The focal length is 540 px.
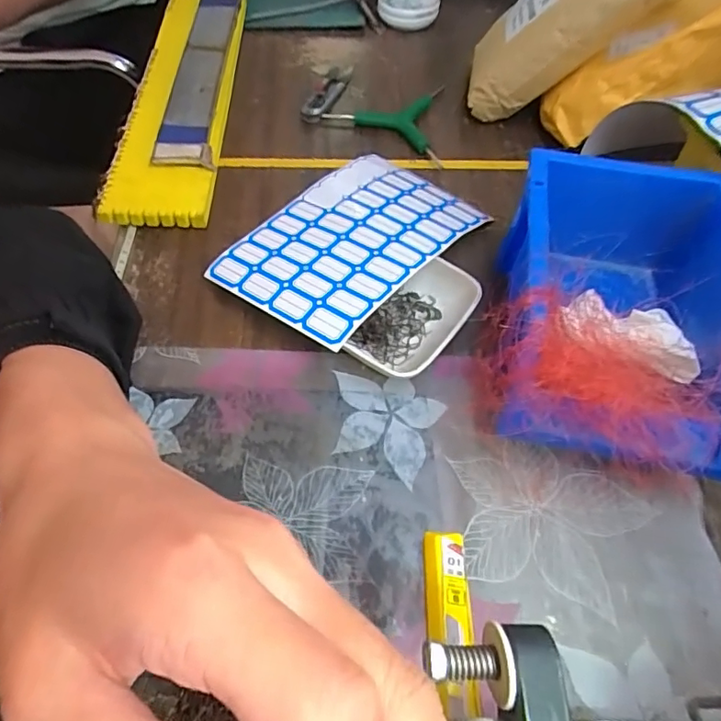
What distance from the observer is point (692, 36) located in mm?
403

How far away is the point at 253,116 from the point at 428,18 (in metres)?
0.248

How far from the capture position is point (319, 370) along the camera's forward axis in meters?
0.340

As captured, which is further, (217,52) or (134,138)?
(217,52)

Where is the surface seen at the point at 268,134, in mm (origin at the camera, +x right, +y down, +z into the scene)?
(-85, -206, 477)

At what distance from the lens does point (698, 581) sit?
28.9 centimetres

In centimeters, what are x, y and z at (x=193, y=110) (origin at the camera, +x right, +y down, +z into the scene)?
(-14.4, -21.5, 44.3)

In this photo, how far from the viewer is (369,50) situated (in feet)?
1.887

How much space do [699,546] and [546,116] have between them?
0.361 metres

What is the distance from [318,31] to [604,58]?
0.295 metres

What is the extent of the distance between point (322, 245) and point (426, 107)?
23.1 centimetres

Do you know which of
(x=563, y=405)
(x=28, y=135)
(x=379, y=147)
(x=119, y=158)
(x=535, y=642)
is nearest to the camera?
(x=535, y=642)

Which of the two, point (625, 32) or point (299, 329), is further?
point (625, 32)

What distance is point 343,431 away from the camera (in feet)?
1.035

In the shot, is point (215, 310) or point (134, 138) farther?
point (134, 138)

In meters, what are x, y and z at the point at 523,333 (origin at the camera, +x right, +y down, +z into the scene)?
(0.079, -0.014, 0.271)

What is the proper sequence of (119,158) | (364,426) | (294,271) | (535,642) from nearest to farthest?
(535,642) < (364,426) < (294,271) < (119,158)

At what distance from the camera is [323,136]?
479 mm

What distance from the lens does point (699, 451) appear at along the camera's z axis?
0.937 ft

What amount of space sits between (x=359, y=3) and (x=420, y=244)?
403 millimetres

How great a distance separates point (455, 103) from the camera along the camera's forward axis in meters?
0.513

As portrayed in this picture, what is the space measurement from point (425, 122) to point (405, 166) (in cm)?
8.4

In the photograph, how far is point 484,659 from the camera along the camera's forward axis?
0.143 metres
